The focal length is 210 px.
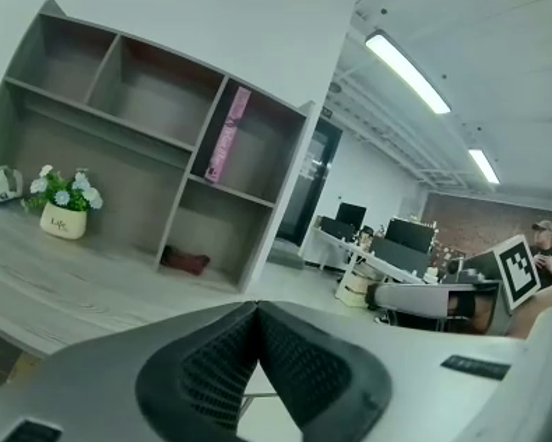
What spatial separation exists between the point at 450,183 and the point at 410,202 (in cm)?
107.6

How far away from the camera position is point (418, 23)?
1.174 m

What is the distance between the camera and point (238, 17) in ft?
1.702

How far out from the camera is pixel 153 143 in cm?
53.4

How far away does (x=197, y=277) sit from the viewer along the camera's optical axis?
0.597 meters

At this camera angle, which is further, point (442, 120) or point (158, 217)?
point (442, 120)

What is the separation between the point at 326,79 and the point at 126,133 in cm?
72.8

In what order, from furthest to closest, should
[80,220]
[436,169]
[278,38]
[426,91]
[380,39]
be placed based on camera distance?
[436,169]
[426,91]
[380,39]
[278,38]
[80,220]

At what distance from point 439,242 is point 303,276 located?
342.7 cm

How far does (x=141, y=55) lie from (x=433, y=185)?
5.665 meters

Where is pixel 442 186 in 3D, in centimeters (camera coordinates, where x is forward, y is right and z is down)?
(444.0, 409.0, -71.7)

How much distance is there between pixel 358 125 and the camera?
3.374 metres

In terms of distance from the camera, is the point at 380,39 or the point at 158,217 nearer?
the point at 158,217

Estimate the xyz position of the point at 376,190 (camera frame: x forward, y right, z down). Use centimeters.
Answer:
(406.3, 204.8, -57.1)

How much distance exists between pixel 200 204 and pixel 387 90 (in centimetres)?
291.6

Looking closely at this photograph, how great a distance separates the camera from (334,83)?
2476 millimetres

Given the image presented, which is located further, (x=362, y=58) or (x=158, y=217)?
(x=362, y=58)

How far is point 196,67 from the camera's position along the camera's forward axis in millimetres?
445

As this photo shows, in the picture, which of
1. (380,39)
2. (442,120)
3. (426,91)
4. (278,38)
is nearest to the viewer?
(278,38)

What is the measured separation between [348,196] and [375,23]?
112.74 inches

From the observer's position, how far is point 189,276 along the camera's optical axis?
58.2 centimetres

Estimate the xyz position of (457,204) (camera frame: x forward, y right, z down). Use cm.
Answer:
(406.2, 417.2, -23.8)

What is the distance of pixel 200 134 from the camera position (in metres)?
0.474
